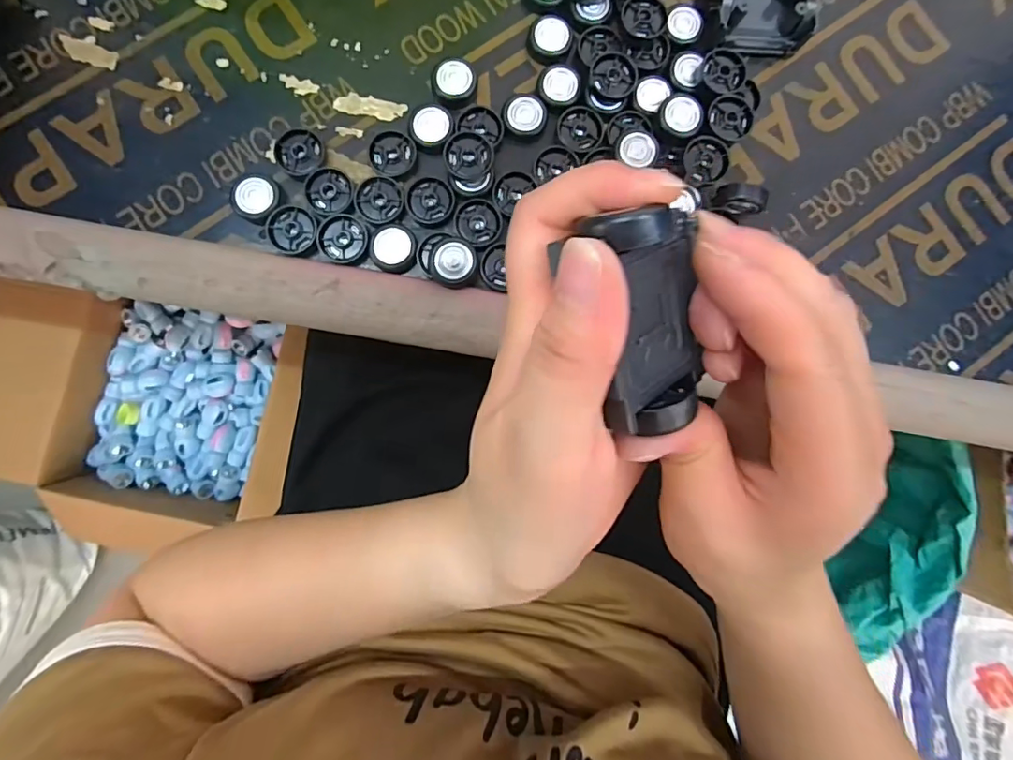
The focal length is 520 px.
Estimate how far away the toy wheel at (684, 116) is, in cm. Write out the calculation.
Opposite edges: (659, 116), (704, 116)
Real size: about 2.3 cm
Apparent size = 704 - 659 = 45 px
Depth = focal length * real size / apparent size = 520 * 2.3 / 45 = 26.6 cm
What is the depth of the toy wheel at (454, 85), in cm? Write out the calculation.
Opposite edges: (431, 81), (477, 81)
Real size: about 2.4 cm
Apparent size = 477 - 431 = 46 px
Depth = focal length * real size / apparent size = 520 * 2.4 / 46 = 27.1 cm
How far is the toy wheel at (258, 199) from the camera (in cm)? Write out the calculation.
Opposite edges: (230, 199), (280, 199)
Real size: about 2.5 cm
Apparent size = 280 - 230 = 50 px
Depth = focal length * real size / apparent size = 520 * 2.5 / 50 = 26.0 cm
